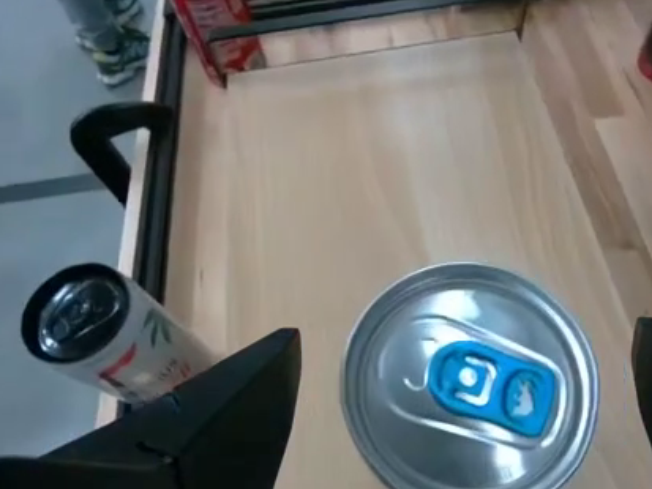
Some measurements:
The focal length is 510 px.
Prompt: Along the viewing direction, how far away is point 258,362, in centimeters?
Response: 8.8 centimeters.

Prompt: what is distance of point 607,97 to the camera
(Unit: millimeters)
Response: 480 millimeters.

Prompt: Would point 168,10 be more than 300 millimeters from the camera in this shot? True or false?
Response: True.

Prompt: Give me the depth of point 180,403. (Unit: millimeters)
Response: 75 millimeters.

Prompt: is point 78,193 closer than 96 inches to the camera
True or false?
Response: True.

